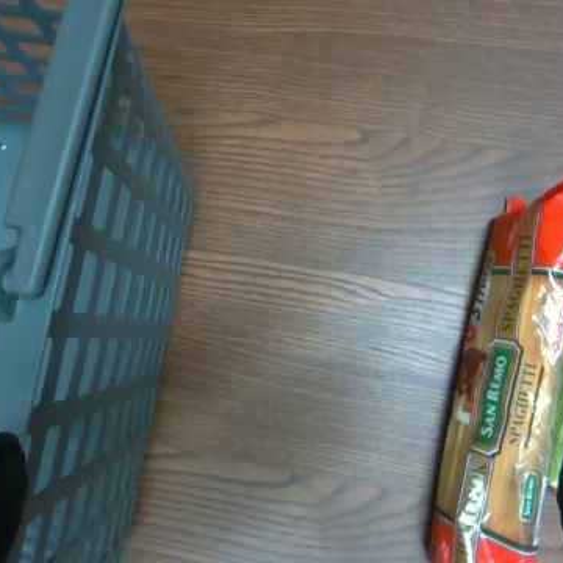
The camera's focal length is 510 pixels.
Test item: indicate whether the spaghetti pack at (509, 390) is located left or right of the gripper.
right

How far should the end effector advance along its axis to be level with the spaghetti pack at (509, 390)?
205 millimeters

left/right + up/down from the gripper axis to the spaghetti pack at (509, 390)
right by 152 millimeters, down by 143 millimeters

